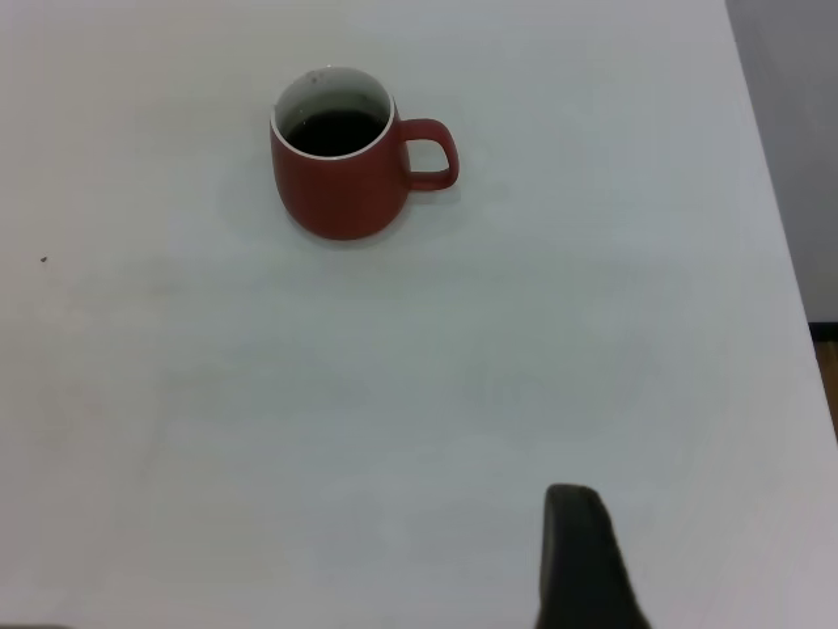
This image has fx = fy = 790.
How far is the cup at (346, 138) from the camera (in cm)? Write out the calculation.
Physical size: about 11.3 cm
Opposite edges: (305, 73), (396, 216)
Size in the image = sqrt((396 - 305)^2 + (216 - 73)^2) = 169 px
Distance from the camera = focal length * physical size / size in the image = 790 * 11.3 / 169 = 52.8 cm
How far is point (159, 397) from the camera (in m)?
0.512
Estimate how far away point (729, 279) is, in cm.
55.7
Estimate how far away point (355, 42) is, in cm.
67.0
